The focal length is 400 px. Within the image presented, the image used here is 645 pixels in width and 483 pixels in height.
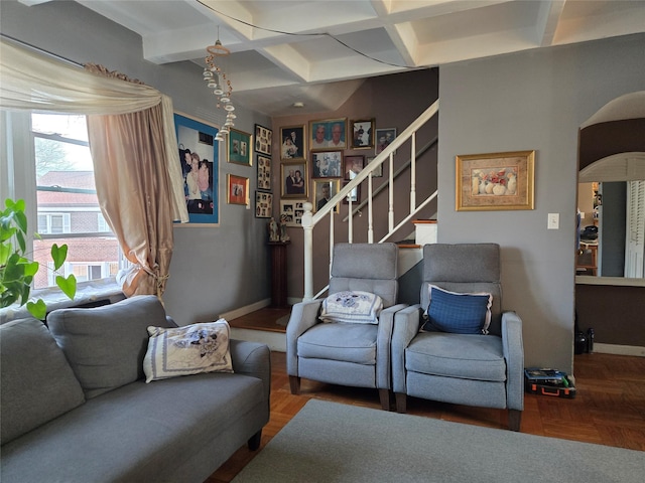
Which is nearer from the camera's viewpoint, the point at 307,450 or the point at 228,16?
the point at 307,450

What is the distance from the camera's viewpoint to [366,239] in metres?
4.49

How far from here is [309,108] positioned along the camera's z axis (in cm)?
446

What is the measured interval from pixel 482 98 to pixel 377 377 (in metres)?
2.18

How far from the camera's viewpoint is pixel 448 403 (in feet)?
8.12

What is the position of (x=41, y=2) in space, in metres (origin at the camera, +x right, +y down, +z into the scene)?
(-1.53, -1.31, 2.19)

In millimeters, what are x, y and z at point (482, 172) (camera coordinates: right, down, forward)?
(1208, -522, 3043)

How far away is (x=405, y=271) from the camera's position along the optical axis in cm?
327

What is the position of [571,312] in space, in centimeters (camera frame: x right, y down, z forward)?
(179, 51, 289)

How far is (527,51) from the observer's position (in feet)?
9.50

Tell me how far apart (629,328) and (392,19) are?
3.20 m

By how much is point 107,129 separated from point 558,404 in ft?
11.2

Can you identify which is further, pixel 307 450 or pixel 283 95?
pixel 283 95

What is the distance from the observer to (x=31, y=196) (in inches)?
90.4

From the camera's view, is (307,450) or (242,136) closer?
(307,450)

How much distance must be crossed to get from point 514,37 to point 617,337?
104 inches

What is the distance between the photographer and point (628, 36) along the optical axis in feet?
8.77

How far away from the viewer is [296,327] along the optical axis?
271 centimetres

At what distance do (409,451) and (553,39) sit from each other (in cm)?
280

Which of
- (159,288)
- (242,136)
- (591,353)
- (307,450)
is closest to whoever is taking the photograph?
(307,450)

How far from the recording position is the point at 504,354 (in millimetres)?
2246

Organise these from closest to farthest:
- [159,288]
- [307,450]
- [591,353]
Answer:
[307,450], [159,288], [591,353]

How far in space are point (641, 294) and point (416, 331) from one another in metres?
2.23
